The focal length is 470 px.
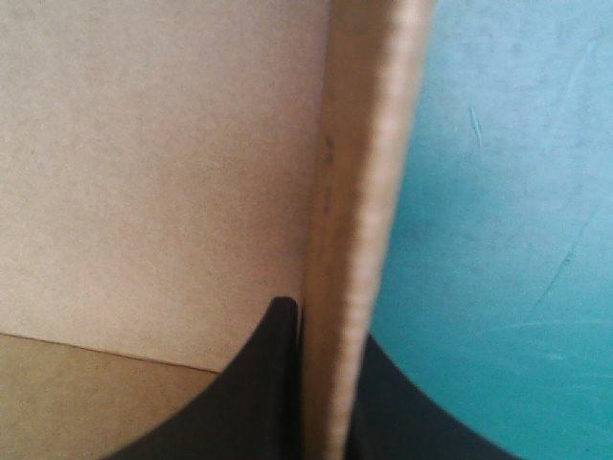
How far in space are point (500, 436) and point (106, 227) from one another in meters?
0.159

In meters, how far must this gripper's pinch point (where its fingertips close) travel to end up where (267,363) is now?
0.037

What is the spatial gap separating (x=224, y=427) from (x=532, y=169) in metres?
0.118

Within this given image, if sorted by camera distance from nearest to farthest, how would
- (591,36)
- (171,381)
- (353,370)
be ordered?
(353,370) < (591,36) < (171,381)

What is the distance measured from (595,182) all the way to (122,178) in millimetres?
149

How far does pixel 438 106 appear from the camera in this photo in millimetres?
141

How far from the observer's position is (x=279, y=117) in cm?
14.6

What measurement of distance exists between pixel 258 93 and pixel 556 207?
3.84 inches

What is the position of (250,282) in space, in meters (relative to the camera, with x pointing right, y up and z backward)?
(-0.019, -0.026, -0.165)

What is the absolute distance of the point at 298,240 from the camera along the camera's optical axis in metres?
0.157

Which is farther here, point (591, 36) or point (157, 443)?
point (591, 36)

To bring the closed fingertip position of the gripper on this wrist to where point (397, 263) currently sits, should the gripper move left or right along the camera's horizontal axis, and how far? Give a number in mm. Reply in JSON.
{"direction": "right", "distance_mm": 29}

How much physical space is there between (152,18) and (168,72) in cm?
1.6

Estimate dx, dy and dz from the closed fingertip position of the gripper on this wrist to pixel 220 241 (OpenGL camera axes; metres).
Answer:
(-0.030, 0.021, -0.039)

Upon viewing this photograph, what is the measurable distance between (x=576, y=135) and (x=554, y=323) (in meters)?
0.062

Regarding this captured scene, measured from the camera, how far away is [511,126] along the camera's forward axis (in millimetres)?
140

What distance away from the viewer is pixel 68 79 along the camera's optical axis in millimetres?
151

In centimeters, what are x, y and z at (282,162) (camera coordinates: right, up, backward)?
(-0.7, 1.4, -15.0)

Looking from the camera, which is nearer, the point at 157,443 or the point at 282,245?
the point at 157,443

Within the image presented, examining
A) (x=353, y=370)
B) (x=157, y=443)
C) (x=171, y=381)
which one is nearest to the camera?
(x=157, y=443)

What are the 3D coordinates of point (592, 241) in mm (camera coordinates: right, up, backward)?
(88, -10, -147)

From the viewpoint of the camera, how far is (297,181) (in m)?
0.151

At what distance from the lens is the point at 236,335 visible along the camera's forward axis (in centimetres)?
17.3

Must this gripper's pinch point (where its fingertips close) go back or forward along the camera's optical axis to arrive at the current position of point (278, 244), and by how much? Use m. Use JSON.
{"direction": "forward", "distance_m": 0.036}

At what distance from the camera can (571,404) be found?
0.165 meters

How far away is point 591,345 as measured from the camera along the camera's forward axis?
157 mm

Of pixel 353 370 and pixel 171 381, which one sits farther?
pixel 171 381
